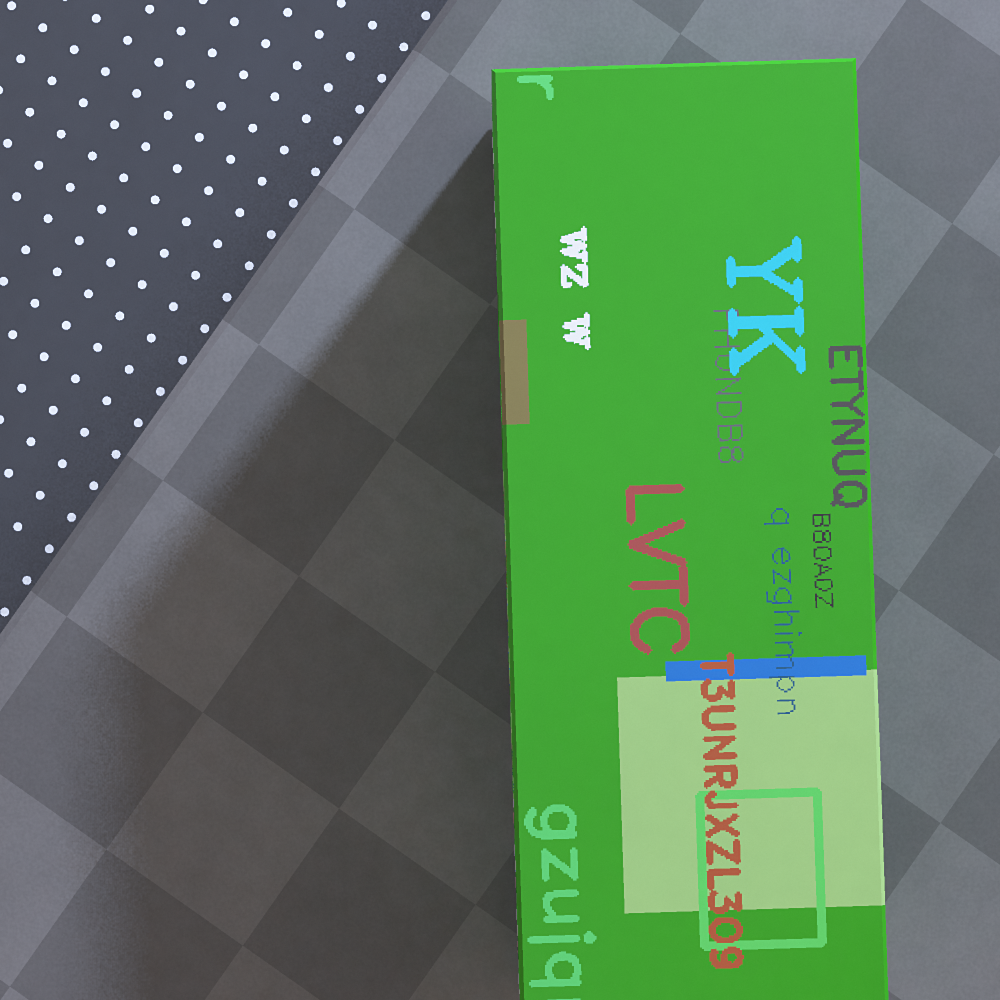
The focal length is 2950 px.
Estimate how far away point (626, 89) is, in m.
0.578
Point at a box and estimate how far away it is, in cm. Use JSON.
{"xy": [688, 532], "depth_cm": 57.5}
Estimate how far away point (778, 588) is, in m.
0.575
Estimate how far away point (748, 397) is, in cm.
57.6
